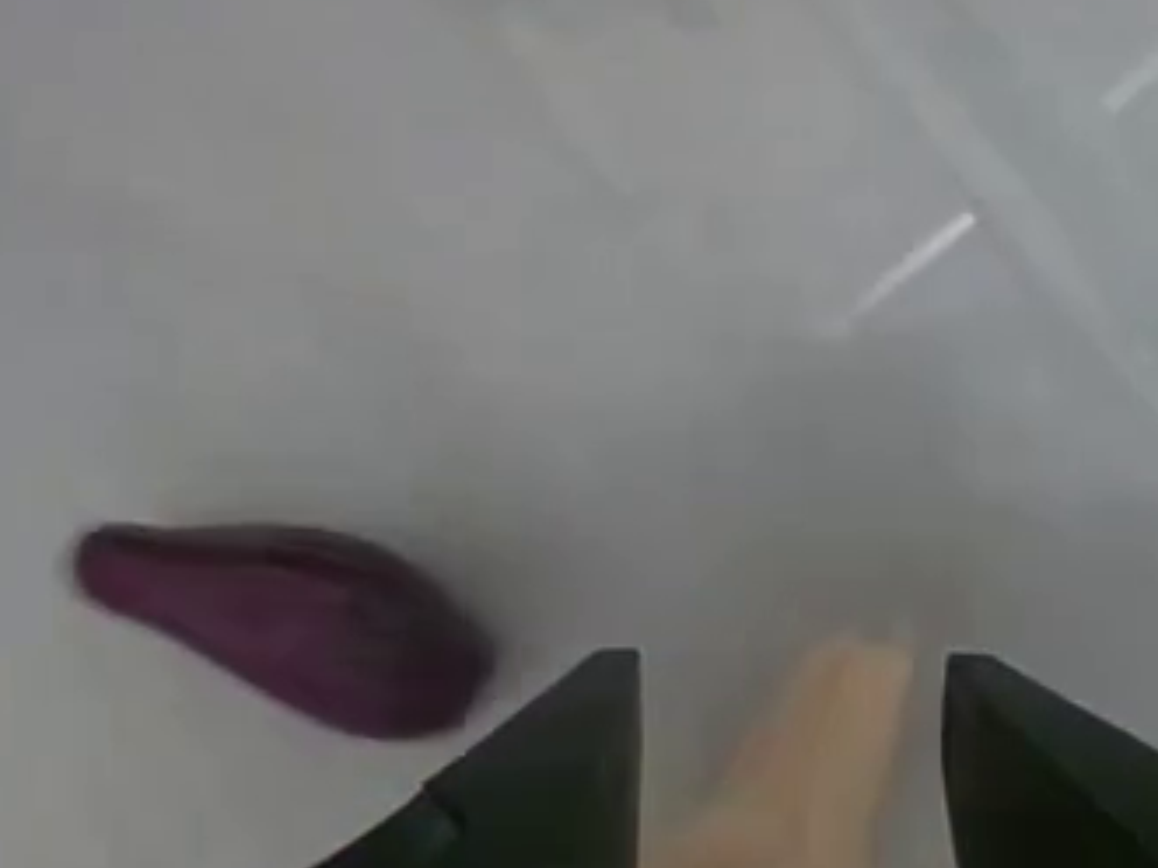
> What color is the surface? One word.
Gray
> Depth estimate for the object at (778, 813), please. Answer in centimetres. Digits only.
15.5
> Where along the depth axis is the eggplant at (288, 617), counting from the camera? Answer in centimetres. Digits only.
14.3
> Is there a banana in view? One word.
No
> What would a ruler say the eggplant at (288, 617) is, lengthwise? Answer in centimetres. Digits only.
5.1
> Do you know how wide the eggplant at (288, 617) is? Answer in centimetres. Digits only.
2.2
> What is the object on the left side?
It is a dark purple object that looks like an eggplant.
